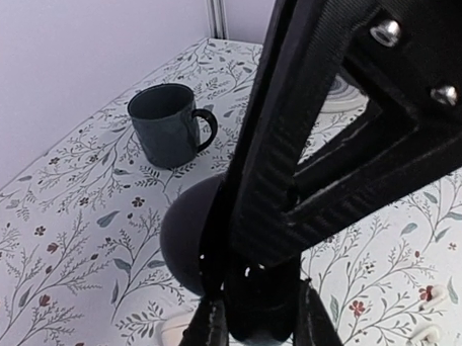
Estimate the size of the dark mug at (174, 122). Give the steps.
Physical size ≈ 11.5 cm
Edges: (157, 85), (191, 159)
Apparent size = √((191 − 157)² + (159 − 85)²) = 81 px
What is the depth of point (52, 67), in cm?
48.5
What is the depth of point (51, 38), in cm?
47.0
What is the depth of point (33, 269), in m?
0.327
